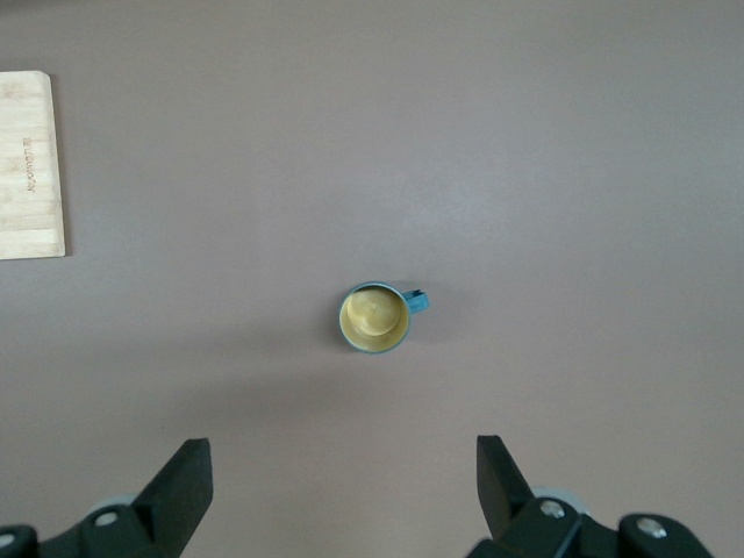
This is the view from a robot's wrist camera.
you're the gripper. is the cup less than 30 inches from your fingertips? Yes or no?

Yes

